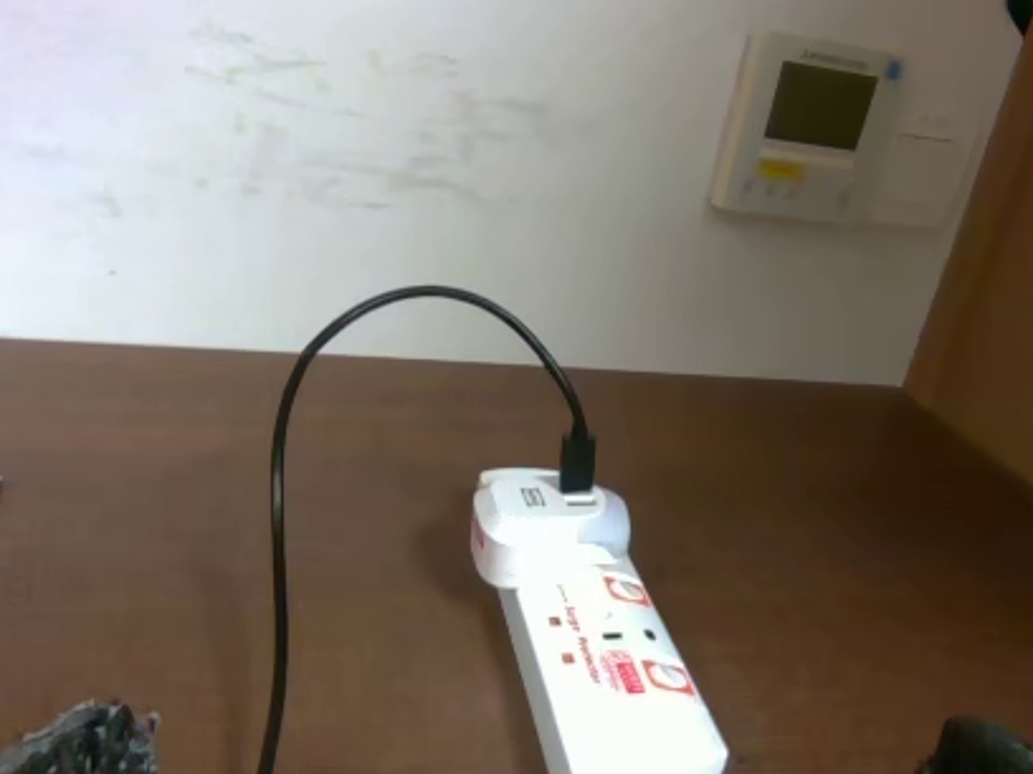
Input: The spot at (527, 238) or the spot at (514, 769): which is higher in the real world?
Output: The spot at (527, 238)
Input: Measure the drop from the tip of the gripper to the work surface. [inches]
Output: 7.0 in
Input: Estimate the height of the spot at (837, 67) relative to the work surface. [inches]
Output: 10.0 in
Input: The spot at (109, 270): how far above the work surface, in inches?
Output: 2.1 in
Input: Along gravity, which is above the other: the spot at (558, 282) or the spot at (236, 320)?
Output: The spot at (558, 282)
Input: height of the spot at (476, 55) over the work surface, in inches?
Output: 8.7 in
